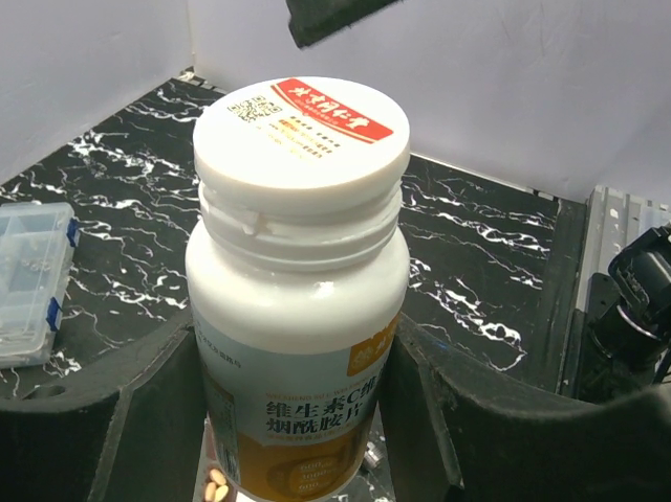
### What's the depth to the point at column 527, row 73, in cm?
63.8cm

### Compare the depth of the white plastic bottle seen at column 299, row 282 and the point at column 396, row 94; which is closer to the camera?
The white plastic bottle seen at column 299, row 282

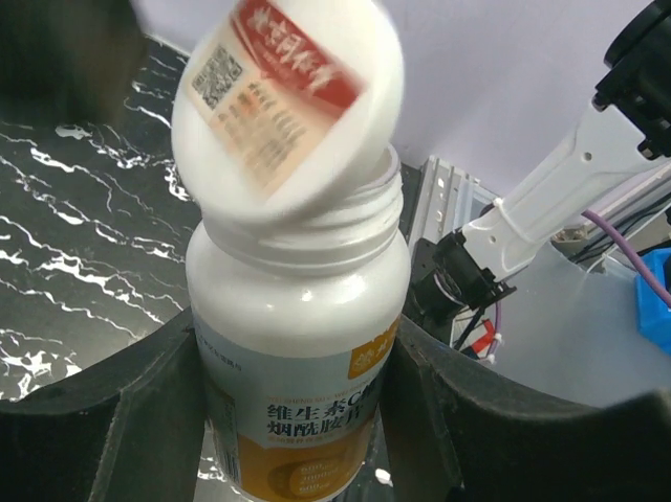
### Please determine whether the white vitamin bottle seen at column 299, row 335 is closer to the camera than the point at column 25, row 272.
Yes

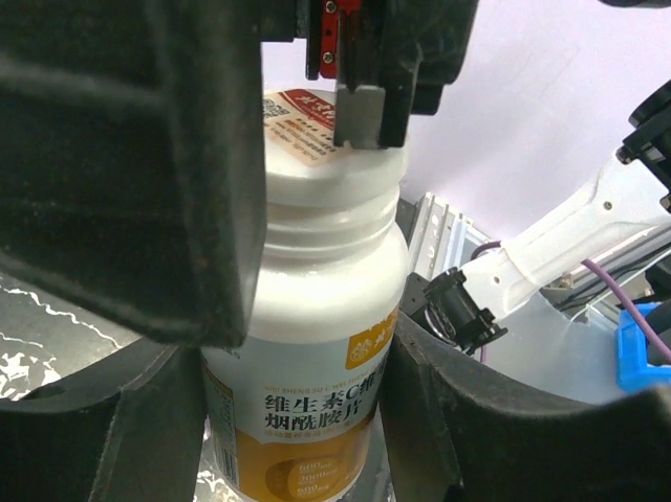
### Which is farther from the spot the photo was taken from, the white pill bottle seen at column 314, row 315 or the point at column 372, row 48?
The white pill bottle seen at column 314, row 315

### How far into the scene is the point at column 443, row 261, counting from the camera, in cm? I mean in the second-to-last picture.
50.7cm

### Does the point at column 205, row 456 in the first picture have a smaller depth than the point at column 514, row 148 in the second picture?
Yes

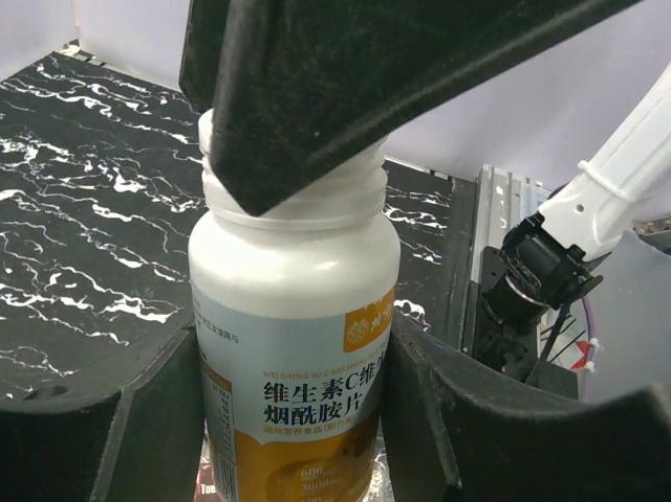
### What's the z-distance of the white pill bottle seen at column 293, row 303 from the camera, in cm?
8.7cm

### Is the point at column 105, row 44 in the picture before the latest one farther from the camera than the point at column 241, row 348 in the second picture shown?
No

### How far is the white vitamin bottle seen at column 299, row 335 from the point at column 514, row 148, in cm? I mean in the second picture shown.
73.2cm

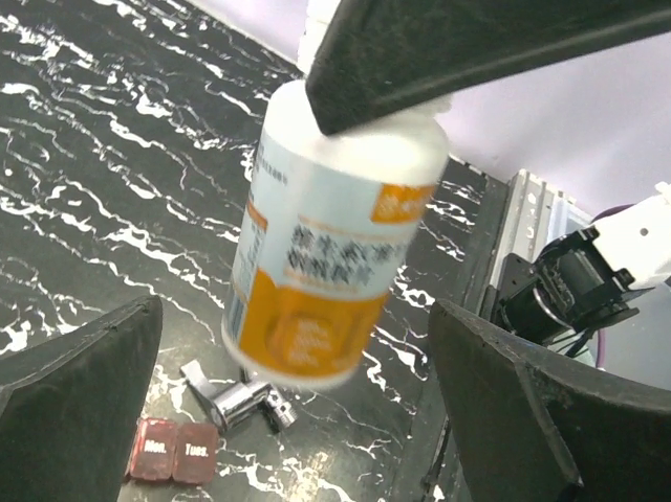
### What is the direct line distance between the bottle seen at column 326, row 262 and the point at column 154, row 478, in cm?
26.8cm

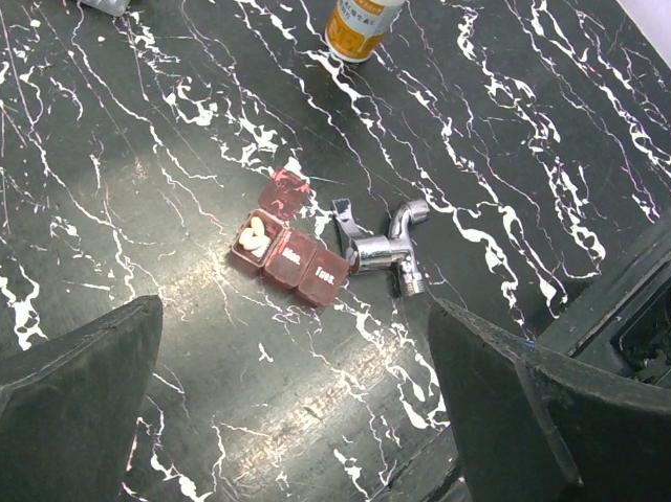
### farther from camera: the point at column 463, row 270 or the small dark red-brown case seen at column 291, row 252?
The point at column 463, row 270

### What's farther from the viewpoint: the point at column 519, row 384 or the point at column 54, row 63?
The point at column 54, row 63

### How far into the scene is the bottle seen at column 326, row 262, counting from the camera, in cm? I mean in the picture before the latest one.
11.0cm

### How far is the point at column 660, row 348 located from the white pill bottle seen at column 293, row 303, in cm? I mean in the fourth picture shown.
64.3cm

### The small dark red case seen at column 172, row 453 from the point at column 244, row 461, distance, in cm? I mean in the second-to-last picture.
6.0cm

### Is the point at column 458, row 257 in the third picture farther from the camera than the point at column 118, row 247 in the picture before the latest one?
Yes

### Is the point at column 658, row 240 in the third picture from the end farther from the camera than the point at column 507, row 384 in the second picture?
Yes

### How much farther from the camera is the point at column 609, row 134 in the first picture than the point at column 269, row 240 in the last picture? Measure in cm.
31.2cm

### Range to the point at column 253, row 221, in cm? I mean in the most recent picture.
34.0cm

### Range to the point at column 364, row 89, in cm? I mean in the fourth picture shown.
6.4cm

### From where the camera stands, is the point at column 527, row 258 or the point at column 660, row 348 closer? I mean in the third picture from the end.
The point at column 527, row 258

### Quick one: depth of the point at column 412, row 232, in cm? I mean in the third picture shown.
73.3cm

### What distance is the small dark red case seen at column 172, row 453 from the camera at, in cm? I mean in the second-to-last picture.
30.6cm

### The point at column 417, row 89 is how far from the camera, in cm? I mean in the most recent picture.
44.2cm

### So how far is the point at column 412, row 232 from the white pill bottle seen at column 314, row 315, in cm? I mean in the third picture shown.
66.3cm

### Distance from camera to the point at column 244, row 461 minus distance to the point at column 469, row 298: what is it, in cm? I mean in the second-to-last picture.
-19.6cm

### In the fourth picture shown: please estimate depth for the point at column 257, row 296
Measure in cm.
8.7cm

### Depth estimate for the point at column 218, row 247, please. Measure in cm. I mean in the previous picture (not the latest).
44.5cm

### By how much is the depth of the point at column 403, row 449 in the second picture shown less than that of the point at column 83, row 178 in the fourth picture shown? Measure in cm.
45.0cm

